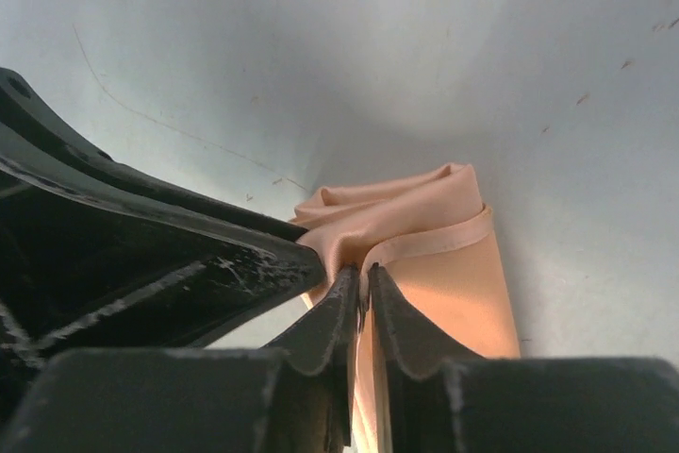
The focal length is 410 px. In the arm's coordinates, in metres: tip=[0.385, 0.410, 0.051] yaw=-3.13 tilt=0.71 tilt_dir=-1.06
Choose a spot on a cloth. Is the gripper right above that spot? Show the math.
Cloth: pixel (410, 224)
Spot straight below the gripper: (392, 246)
Gap right in the image ~ 0.015 m
Gap up in the image ~ 0.019 m
Image right, in the arm's axes = (cos(yaw), sin(yaw)) = (cos(-3.13), sin(-3.13)) = (-1.000, -0.012)
Image up, in the arm's axes = (-sin(yaw), cos(yaw)) = (0.012, -1.000)
Move = gap right * image right + gap up * image up = 0.015 * (-1.000, -0.012) + 0.019 * (0.012, -1.000) = (-0.015, -0.019) m
Target = tip + move = (0.385, 0.410) + (-0.015, -0.019) = (0.370, 0.391) m
Distance to move = sqrt((-0.015)**2 + (-0.019)**2) = 0.024 m
Lined up (within 0.02 m)? 0.024 >= 0.02, so no
